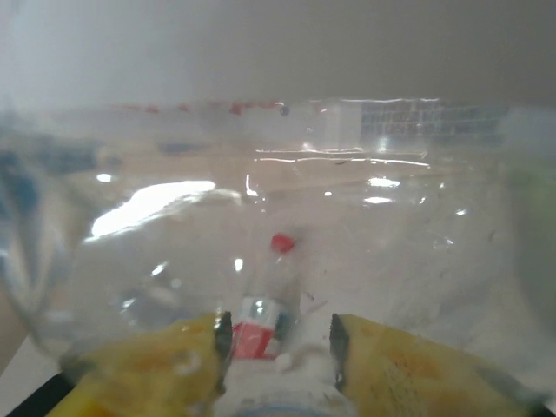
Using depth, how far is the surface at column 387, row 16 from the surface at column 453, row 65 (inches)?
3.6
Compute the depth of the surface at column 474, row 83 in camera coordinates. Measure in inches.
15.0
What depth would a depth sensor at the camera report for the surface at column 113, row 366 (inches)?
2.6
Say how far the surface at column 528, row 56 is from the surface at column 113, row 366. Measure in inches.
17.8
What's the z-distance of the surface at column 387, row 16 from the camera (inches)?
13.7
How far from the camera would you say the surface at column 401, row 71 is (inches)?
15.5
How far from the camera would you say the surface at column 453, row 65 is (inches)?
14.5
